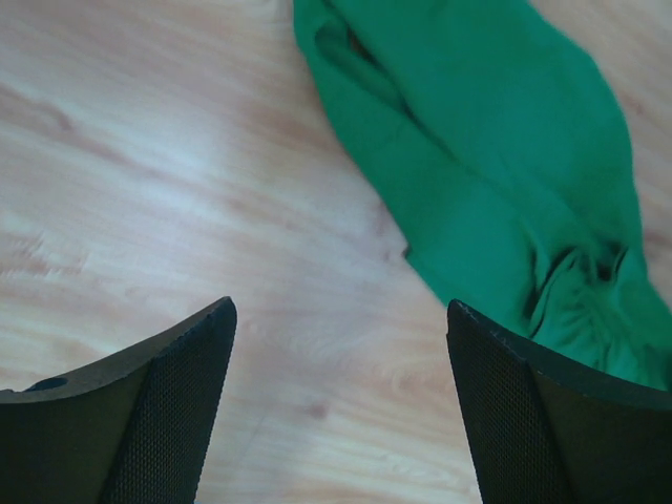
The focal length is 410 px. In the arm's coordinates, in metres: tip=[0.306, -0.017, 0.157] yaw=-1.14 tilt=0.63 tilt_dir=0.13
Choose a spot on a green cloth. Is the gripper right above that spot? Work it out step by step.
Green cloth: pixel (479, 121)
Where the gripper would land: (297, 231)
Error right in the picture ~ 0.131 m
Error up in the picture ~ 0.076 m
Picture right, in the arm's axes = (cos(yaw), sin(yaw)) = (cos(-1.14), sin(-1.14)) = (0.418, -0.909)
Picture up, in the arm's axes = (-sin(yaw), cos(yaw)) = (0.909, 0.418)
Move = error right * picture right + error up * picture up = 0.131 * (0.418, -0.909) + 0.076 * (0.909, 0.418) = (0.124, -0.087) m
New position = tip + move = (0.306, -0.017) + (0.124, -0.087) = (0.430, -0.104) m
Length of the move = sqrt(0.124**2 + (-0.087)**2) = 0.151 m
Lined up (within 0.02 m)? 0.151 >= 0.02, so no
